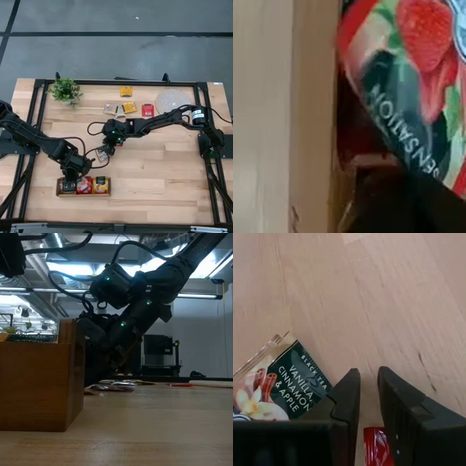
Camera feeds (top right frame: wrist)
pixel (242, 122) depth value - 0.159 m
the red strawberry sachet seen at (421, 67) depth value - 0.102 m
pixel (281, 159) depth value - 0.168 m
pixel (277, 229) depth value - 0.176 m
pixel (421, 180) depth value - 0.098 m
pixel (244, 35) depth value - 0.151 m
